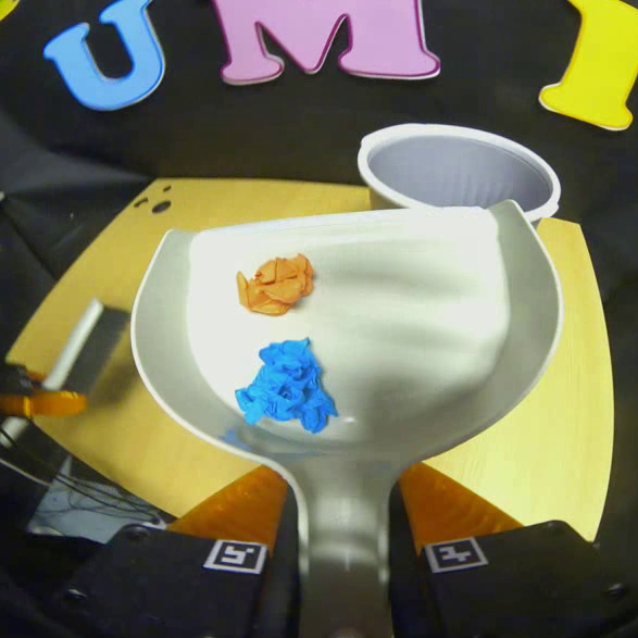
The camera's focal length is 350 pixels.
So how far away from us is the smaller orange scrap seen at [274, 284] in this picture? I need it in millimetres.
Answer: Maybe 169 millimetres.
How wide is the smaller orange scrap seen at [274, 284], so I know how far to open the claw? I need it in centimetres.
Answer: Around 4.2 centimetres across.
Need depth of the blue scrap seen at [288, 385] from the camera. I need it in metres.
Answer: I'd say 0.148 metres.
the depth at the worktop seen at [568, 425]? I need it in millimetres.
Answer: I'd say 305 millimetres.
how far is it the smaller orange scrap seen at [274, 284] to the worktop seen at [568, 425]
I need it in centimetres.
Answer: Just about 35.7 centimetres.
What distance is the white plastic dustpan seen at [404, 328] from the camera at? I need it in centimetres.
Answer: It's 15.8 centimetres away.
